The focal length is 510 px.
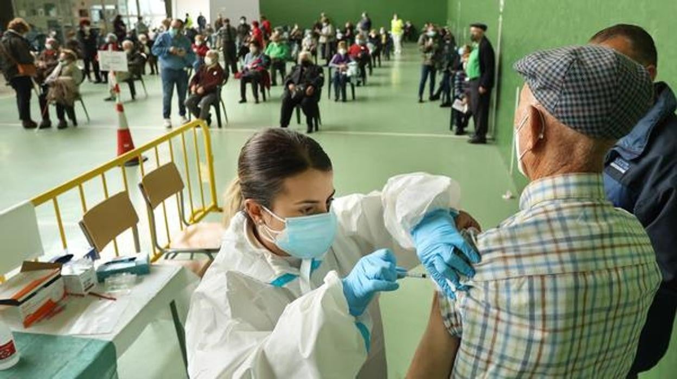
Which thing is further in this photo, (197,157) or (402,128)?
(402,128)

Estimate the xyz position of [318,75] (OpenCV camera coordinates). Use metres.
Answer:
(-0.30, -1.69, 7.53)

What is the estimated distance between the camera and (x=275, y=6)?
20.8 m

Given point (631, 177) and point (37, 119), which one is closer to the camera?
point (631, 177)

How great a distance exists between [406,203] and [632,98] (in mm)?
620

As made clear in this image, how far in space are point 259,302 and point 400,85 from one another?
10688 millimetres

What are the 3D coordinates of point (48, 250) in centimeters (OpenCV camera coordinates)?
(-217, 45, 380)

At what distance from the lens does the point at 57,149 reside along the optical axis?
253 inches

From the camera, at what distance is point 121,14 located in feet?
62.2

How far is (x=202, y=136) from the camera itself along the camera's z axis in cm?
700

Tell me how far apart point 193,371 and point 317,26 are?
56.7 ft

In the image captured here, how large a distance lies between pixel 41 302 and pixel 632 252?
193 centimetres

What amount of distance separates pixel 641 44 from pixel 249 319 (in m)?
1.53

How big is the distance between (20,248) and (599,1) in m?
3.24

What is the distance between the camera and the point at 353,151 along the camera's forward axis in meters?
6.21

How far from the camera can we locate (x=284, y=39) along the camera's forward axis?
1333cm

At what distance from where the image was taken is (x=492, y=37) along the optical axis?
6938 mm

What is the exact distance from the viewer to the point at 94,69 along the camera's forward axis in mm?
12508

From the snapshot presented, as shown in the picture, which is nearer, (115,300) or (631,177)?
(631,177)

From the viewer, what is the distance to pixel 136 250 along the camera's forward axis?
10.5 ft

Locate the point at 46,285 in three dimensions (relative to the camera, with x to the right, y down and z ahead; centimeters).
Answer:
(-111, 36, 192)

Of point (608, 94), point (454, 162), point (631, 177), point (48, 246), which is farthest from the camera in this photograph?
point (454, 162)

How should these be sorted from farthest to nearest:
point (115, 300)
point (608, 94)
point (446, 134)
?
point (446, 134), point (115, 300), point (608, 94)
